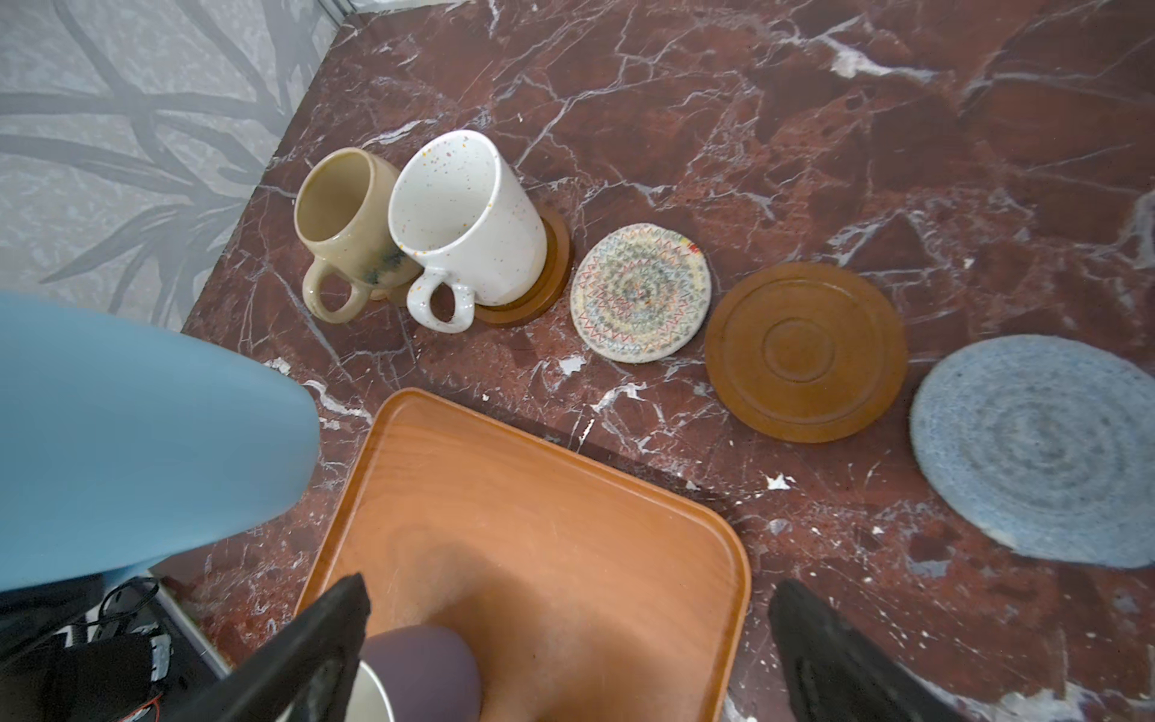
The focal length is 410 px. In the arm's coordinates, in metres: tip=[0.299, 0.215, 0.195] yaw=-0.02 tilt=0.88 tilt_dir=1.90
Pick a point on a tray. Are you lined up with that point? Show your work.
Tray: at (531, 500)
Where the gripper would land if it went straight down: (669, 545)
Offset right in the picture ~ -0.095 m
Offset up in the picture ~ 0.027 m
Picture right, in the arm's axes = (cos(yaw), sin(yaw)) = (cos(-0.02), sin(-0.02)) = (1.000, -0.020)
Picture up, in the arm's axes = (-sin(yaw), cos(yaw)) = (0.020, 1.000)
Move = offset right * picture right + offset up * picture up = -0.095 * (1.000, -0.020) + 0.027 * (0.020, 1.000) = (-0.094, 0.029) m
Target = tip + move = (0.299, 0.215) + (-0.094, 0.029) = (0.205, 0.244) m
Distance to move = sqrt((-0.094)**2 + 0.029**2) = 0.098 m
Lined up (within 0.02 m)? 0.098 >= 0.02, so no
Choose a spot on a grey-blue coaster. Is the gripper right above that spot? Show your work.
Grey-blue coaster: at (1038, 450)
Where the gripper would land if it went straight down: (669, 545)
Offset right in the picture ~ 0.186 m
Offset up in the picture ~ 0.044 m
Picture right, in the arm's axes = (cos(yaw), sin(yaw)) = (cos(-0.02), sin(-0.02)) = (1.000, -0.020)
Picture up, in the arm's axes = (-sin(yaw), cos(yaw)) = (0.020, 1.000)
Move = offset right * picture right + offset up * picture up = 0.186 * (1.000, -0.020) + 0.044 * (0.020, 1.000) = (0.187, 0.040) m
Target = tip + move = (0.299, 0.215) + (0.187, 0.040) = (0.486, 0.255) m
Distance to move = sqrt(0.187**2 + 0.040**2) = 0.191 m
Lined up (within 0.02 m)? 0.191 >= 0.02, so no
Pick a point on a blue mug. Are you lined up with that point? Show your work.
Blue mug: at (143, 438)
Where the gripper would land if it went straight down: (669, 545)
Offset right in the picture ~ -0.125 m
Offset up in the picture ~ 0.039 m
Picture right, in the arm's axes = (cos(yaw), sin(yaw)) = (cos(-0.02), sin(-0.02)) = (1.000, -0.020)
Picture up, in the arm's axes = (-sin(yaw), cos(yaw)) = (0.020, 1.000)
Move = offset right * picture right + offset up * picture up = -0.125 * (1.000, -0.020) + 0.039 * (0.020, 1.000) = (-0.124, 0.042) m
Target = tip + move = (0.299, 0.215) + (-0.124, 0.042) = (0.175, 0.257) m
Distance to move = sqrt((-0.124)**2 + 0.042**2) = 0.131 m
Lined up (within 0.02 m)? 0.131 >= 0.02, so no
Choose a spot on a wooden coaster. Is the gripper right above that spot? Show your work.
Wooden coaster: at (806, 354)
Where the gripper would land if it went straight down: (669, 545)
Offset right in the picture ~ 0.096 m
Offset up in the picture ~ 0.105 m
Picture right, in the arm's axes = (cos(yaw), sin(yaw)) = (cos(-0.02), sin(-0.02)) = (1.000, -0.020)
Picture up, in the arm's axes = (-sin(yaw), cos(yaw)) = (0.020, 1.000)
Move = offset right * picture right + offset up * picture up = 0.096 * (1.000, -0.020) + 0.105 * (0.020, 1.000) = (0.098, 0.103) m
Target = tip + move = (0.299, 0.215) + (0.098, 0.103) = (0.397, 0.318) m
Distance to move = sqrt(0.098**2 + 0.103**2) = 0.142 m
Lined up (within 0.02 m)? 0.142 >= 0.02, so no
